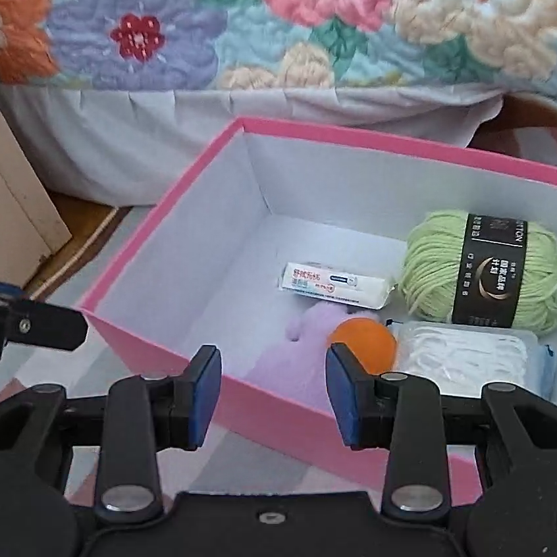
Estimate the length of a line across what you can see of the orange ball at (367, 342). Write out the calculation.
Real span ~ 4.0 cm
Edge pixels: (340, 324), (393, 361)
Span in pixels = sqrt((393 - 340)**2 + (361 - 324)**2) = 65 px
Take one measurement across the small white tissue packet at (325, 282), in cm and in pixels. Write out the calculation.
Real span ~ 7.8 cm
Edge pixels: (282, 274), (388, 295)
Span in pixels = sqrt((388 - 282)**2 + (295 - 274)**2) = 108 px
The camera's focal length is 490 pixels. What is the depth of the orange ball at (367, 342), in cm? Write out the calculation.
Depth = focal length * real span / span in pixels = 490 * 4.0 / 65 = 30.2 cm
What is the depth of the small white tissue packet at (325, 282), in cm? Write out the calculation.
Depth = focal length * real span / span in pixels = 490 * 7.8 / 108 = 35.4 cm
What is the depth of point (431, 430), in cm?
7.4
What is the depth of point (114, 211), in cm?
51.8
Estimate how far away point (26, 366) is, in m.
0.396
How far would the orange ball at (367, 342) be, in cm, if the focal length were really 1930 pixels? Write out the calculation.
Depth = focal length * real span / span in pixels = 1930 * 4.0 / 65 = 118.8 cm
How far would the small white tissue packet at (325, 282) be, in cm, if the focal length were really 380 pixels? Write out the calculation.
Depth = focal length * real span / span in pixels = 380 * 7.8 / 108 = 27.4 cm
